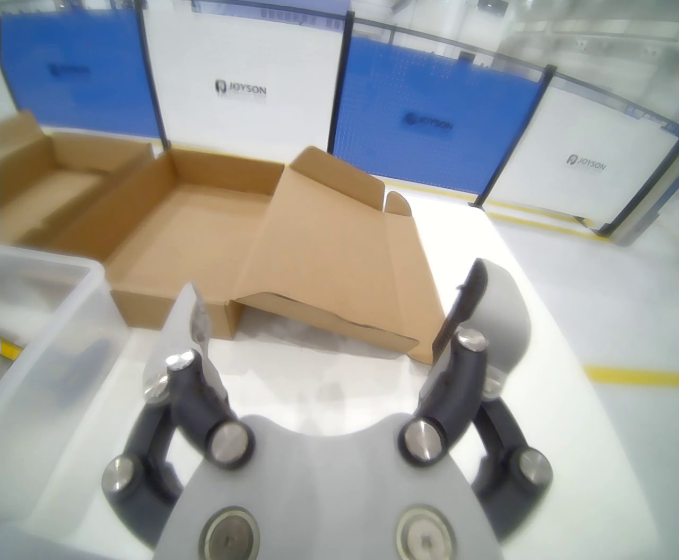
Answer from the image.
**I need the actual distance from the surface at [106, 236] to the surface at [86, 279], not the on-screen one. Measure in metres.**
About 0.18 meters.

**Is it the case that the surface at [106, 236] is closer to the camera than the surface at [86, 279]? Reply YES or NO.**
NO

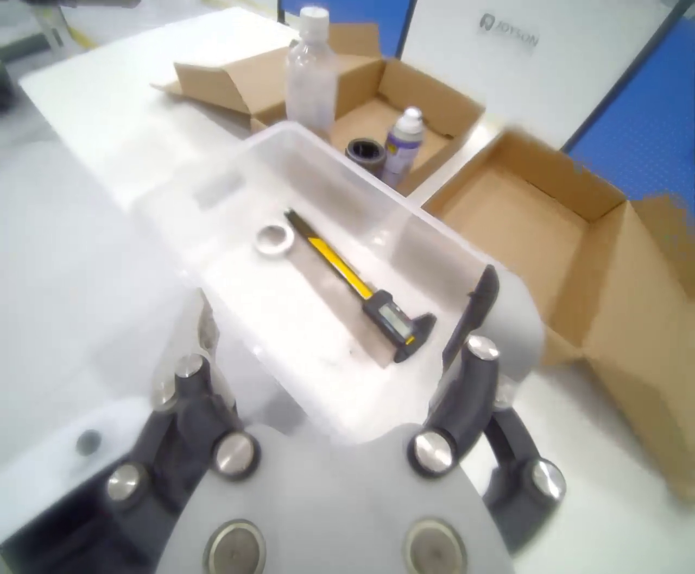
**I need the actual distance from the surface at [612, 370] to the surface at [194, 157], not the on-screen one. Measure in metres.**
About 0.57 meters.

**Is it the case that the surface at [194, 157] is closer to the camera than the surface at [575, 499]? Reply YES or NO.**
NO

